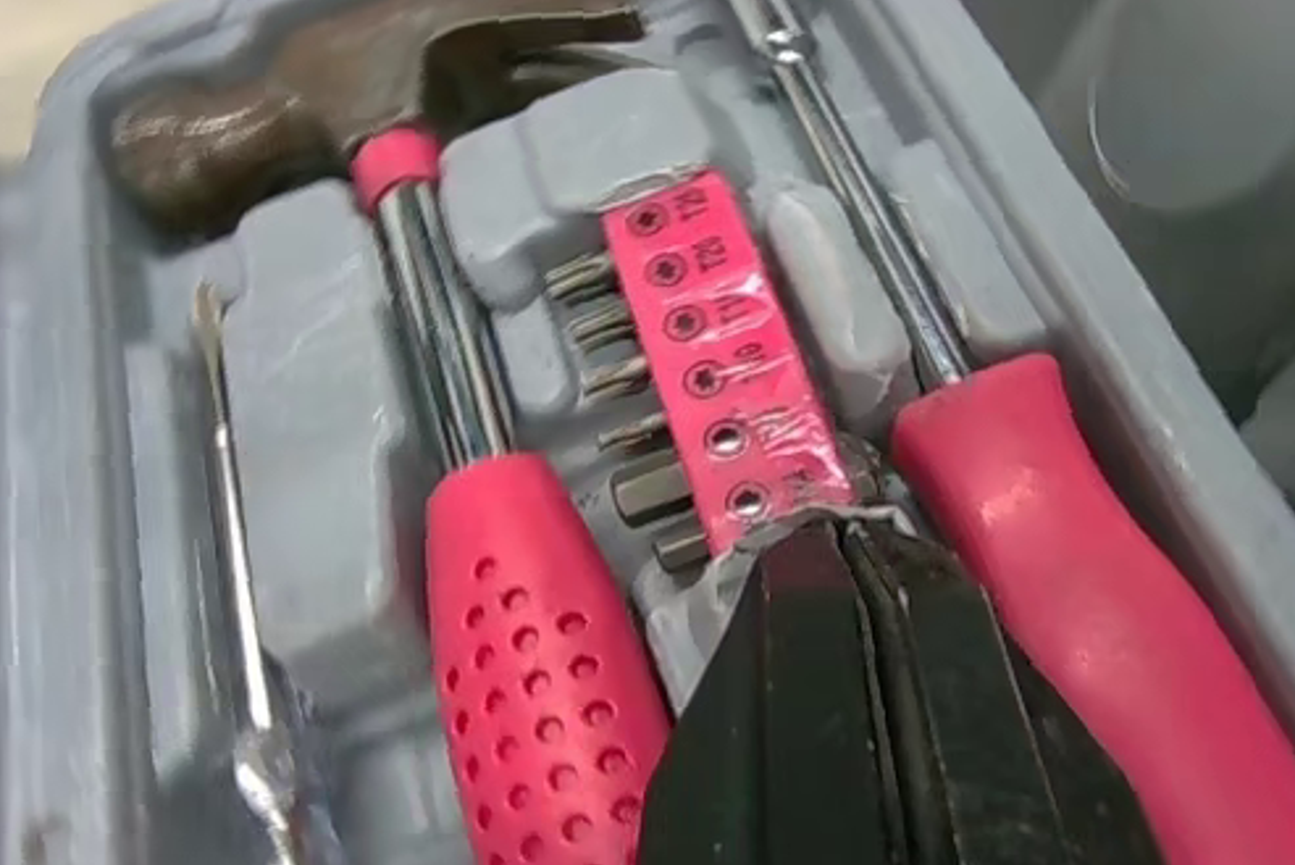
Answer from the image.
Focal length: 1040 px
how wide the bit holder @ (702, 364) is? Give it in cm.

1.4 cm.

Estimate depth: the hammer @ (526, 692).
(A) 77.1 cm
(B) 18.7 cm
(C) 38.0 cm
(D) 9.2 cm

(D)

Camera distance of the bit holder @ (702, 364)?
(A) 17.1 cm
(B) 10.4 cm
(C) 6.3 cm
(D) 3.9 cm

(B)

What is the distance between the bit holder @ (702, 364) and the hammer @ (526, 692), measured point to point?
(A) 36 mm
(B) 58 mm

(A)

